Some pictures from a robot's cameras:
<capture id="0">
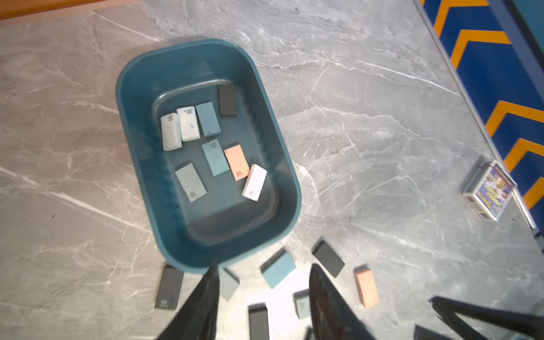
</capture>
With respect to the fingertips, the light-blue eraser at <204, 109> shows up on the left side of the frame.
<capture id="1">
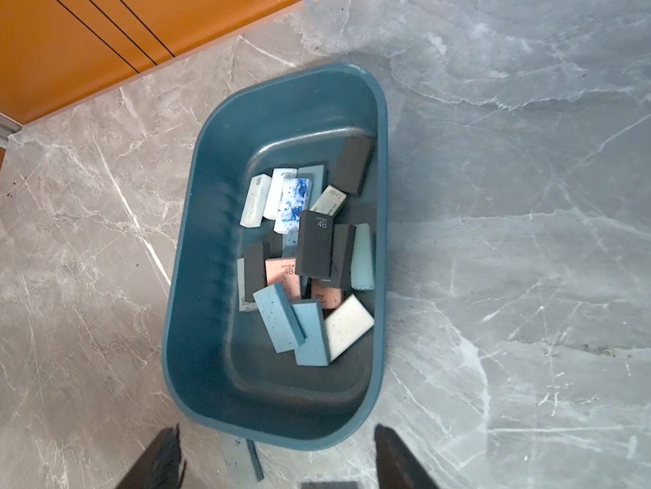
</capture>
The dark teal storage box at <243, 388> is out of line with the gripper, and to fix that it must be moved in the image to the right.
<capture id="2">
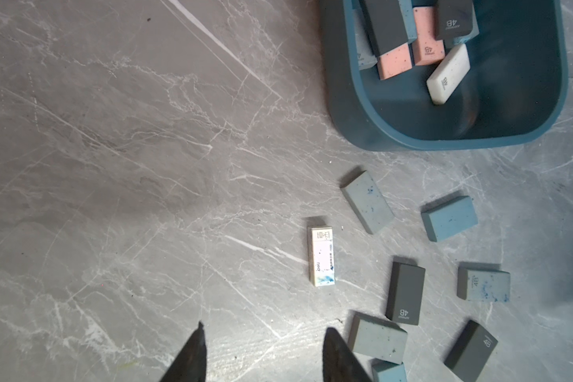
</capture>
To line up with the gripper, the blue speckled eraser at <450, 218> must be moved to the left in this image.
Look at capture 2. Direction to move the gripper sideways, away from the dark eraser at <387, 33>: left.
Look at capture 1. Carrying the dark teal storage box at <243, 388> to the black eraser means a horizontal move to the right in the frame.
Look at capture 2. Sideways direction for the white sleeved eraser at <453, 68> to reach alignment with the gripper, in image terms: left.
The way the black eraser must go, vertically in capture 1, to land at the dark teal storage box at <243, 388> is down.
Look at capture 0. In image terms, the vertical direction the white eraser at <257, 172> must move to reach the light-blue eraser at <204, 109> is up.
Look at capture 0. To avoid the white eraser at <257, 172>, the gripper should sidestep right.
